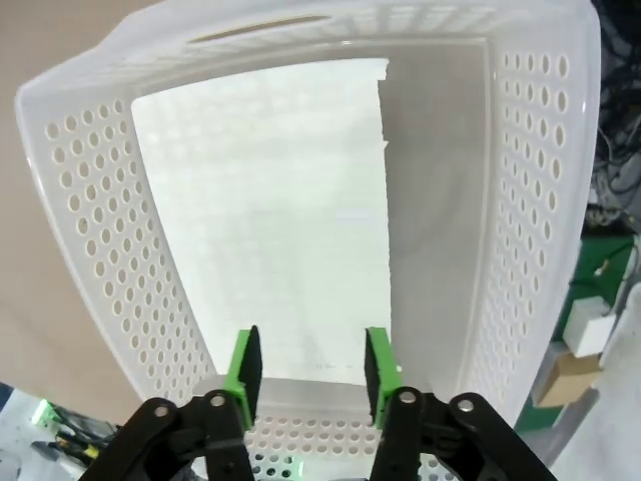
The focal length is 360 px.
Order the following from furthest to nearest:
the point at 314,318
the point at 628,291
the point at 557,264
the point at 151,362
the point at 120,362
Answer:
the point at 628,291
the point at 314,318
the point at 151,362
the point at 120,362
the point at 557,264

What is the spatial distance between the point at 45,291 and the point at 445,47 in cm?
36.3

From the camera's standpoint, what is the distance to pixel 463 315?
0.703 ft

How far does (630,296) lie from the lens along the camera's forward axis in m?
0.967

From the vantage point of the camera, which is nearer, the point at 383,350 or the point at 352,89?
the point at 383,350

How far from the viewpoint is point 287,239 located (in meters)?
0.203

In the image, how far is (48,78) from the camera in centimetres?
9.7

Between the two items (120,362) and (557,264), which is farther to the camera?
(120,362)

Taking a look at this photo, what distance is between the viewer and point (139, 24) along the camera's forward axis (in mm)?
87

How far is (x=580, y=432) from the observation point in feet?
4.352

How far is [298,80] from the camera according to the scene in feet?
0.520

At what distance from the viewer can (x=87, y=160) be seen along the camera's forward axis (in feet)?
0.475

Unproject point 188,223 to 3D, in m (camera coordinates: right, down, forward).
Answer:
(-0.078, -0.015, 0.206)

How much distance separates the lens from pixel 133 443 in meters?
0.078

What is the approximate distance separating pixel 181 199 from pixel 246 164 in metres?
0.047

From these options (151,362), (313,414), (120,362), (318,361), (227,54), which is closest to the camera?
(227,54)

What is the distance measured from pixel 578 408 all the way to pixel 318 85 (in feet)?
5.896

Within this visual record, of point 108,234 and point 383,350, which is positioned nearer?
point 383,350

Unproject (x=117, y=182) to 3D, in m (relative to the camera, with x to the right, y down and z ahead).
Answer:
(-0.106, -0.034, 0.167)

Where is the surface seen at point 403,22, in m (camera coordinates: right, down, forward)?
(0.031, -0.085, 0.116)

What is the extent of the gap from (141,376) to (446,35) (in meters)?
0.239

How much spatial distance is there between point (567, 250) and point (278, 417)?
0.825 feet

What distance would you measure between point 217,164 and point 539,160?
0.505ft
